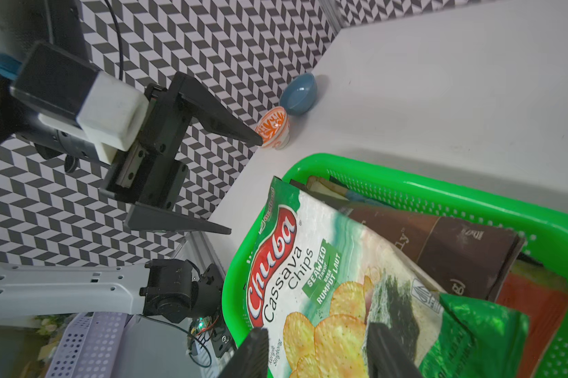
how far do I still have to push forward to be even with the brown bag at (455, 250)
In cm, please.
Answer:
7.8 centimeters
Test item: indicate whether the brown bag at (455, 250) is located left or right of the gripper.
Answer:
right
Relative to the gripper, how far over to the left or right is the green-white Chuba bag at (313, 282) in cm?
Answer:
0.9 centimeters right
